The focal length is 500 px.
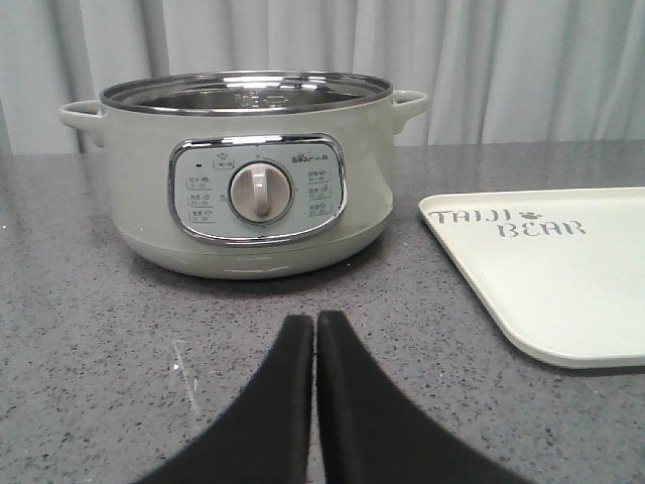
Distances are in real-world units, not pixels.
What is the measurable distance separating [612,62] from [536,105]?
12.8 centimetres

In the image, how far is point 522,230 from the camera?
0.461 m

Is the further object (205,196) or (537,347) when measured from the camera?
(205,196)

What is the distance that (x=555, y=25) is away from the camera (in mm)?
726

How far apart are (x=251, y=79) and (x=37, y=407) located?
1.208ft

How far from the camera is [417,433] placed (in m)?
0.069

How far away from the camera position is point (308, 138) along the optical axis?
0.328m

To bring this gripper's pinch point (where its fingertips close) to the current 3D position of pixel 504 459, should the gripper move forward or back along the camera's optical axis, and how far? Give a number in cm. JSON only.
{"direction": "forward", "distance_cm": 11.3}

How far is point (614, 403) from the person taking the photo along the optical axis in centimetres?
26.3

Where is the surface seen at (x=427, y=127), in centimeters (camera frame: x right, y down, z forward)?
(18.5, -14.6, 79.0)

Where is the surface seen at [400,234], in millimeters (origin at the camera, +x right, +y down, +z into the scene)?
(84, 14, 468)

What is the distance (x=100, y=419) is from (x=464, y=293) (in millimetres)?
250

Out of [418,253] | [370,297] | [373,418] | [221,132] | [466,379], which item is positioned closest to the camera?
[373,418]

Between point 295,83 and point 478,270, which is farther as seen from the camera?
point 295,83

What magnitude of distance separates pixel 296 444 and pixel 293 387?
1.6cm

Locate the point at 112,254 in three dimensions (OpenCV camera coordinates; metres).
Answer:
(-0.174, 0.031, 0.439)

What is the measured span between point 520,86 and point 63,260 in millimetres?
669

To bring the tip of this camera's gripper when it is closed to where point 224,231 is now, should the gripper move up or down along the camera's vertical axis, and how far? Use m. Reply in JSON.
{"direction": "up", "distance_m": 0.022}

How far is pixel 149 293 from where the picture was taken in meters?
0.375

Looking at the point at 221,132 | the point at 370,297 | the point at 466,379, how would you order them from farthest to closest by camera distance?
the point at 370,297 → the point at 221,132 → the point at 466,379

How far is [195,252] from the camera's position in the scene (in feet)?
1.148

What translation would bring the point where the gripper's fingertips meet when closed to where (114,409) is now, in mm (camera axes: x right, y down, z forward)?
(-105, 71, 146)

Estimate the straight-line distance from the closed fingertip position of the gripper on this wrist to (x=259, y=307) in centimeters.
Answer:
24.1

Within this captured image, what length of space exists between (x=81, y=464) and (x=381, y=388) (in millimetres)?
212

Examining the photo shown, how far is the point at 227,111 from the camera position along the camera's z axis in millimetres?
314

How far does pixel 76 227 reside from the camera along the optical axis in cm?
50.0

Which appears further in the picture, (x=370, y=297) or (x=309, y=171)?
(x=370, y=297)
